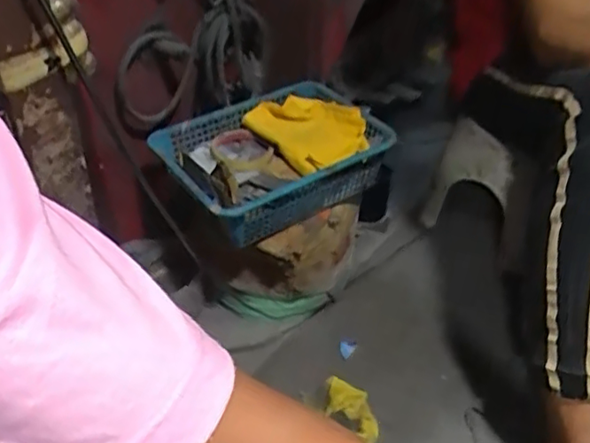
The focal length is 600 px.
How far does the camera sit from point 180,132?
89.3 cm

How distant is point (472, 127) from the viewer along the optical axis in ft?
3.39

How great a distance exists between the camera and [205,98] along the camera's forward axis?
97.6cm

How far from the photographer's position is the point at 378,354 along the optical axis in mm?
907

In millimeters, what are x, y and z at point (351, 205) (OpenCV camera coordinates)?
(89, -26, 941)

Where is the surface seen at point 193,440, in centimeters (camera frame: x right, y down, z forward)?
(-3.6, 7.7, 20.9)

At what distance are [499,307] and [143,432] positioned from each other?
89.4 cm

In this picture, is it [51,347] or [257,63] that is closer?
[51,347]

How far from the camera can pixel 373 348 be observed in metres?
0.91

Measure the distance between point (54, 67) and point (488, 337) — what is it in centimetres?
79.0

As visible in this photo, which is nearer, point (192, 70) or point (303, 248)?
point (303, 248)

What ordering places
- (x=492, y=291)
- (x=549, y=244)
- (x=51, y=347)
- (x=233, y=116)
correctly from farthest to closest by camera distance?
1. (x=492, y=291)
2. (x=233, y=116)
3. (x=549, y=244)
4. (x=51, y=347)

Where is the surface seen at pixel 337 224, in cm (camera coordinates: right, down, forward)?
(6.6, 0.5, 91.7)

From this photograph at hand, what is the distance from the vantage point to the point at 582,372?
1.994 ft

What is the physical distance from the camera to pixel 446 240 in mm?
1089

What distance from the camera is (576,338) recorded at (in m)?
0.61

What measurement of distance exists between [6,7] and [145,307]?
29.2cm

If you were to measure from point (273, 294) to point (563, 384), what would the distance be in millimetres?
434

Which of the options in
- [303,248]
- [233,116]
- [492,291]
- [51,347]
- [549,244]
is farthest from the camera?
[492,291]

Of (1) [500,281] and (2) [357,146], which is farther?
(1) [500,281]

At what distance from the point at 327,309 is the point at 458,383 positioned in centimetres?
24.3

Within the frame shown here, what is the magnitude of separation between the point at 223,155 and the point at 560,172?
0.50 m

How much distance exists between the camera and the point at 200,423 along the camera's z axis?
0.690 ft
